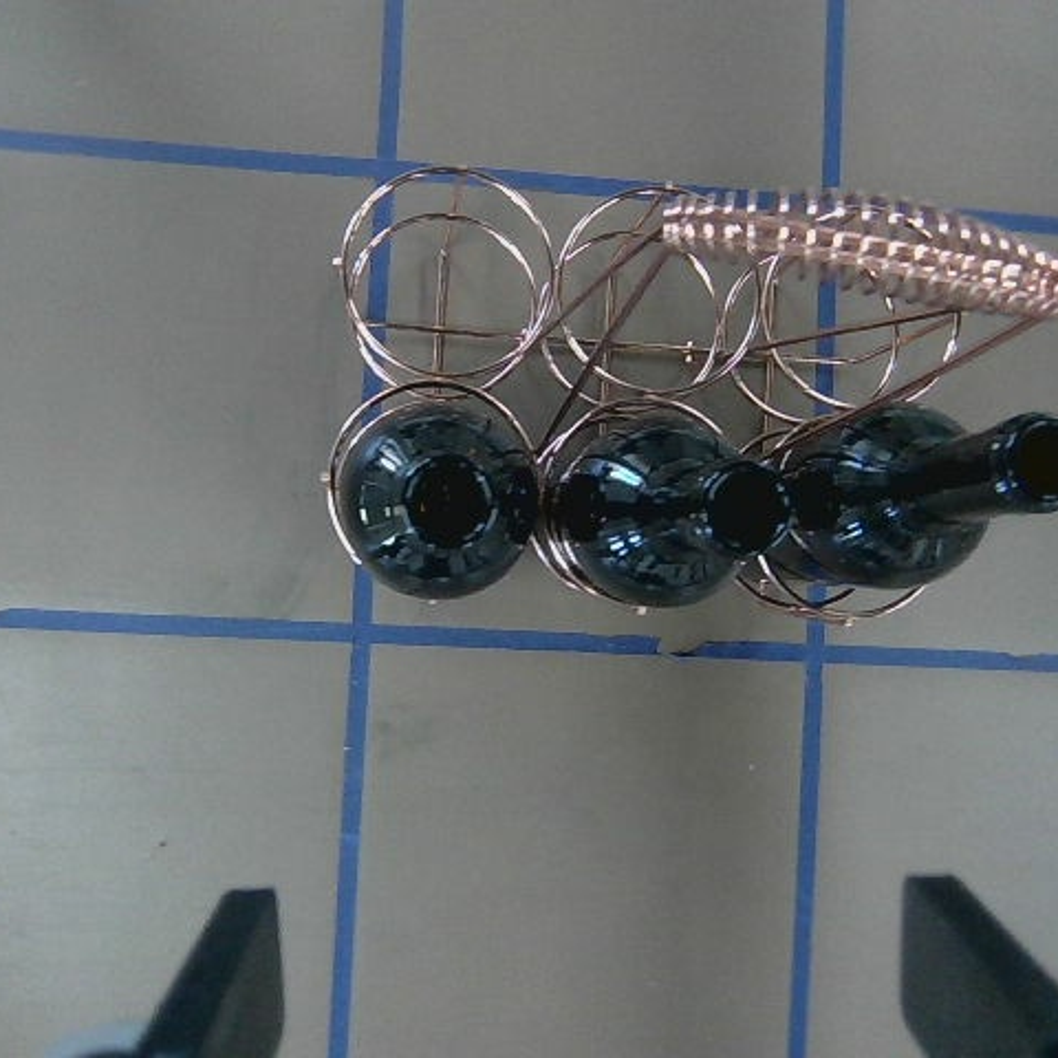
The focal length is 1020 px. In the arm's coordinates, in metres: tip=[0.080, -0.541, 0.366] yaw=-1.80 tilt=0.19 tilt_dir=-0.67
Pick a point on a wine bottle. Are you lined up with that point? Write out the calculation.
Wine bottle: at (895, 490)
Spot straight below the gripper: (478, 695)
Error right in the picture ≈ 0.122 m
Error up in the picture ≈ 0.081 m
Picture right, in the arm's axes = (cos(yaw), sin(yaw)) = (cos(-1.80), sin(-1.80)) = (-0.227, -0.974)
Picture up, in the arm's axes = (-sin(yaw), cos(yaw)) = (0.974, -0.227)
Move = error right × picture right + error up × picture up = 0.122 × (-0.227, -0.974) + 0.081 × (0.974, -0.227) = (0.051, -0.137) m
New position = tip + move = (0.080, -0.541) + (0.051, -0.137) = (0.131, -0.678) m
Distance to move = √(0.051² + (-0.137)²) = 0.146 m
Lined up (within 0.02 m)? 0.146 ≥ 0.02, so no
